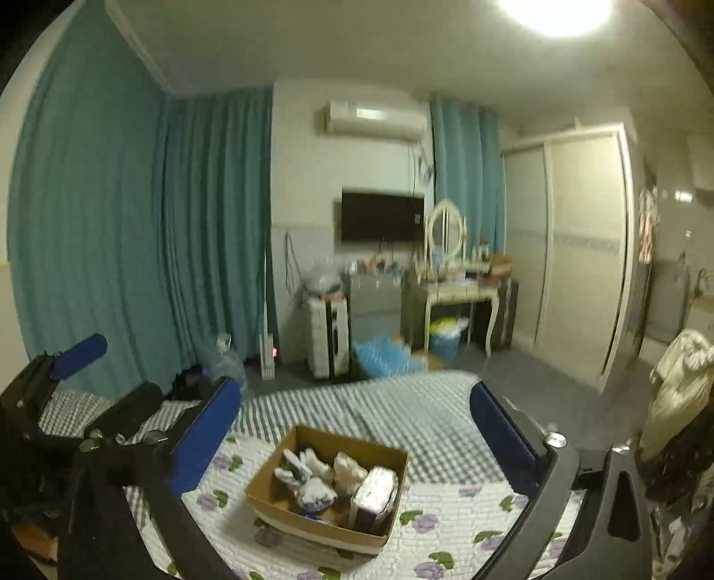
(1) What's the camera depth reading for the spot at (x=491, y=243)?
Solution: 2.48 m
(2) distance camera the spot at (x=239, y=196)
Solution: 1.93 m
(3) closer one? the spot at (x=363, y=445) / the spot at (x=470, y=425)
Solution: the spot at (x=363, y=445)
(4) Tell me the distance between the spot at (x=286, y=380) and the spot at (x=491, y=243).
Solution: 2.27 m
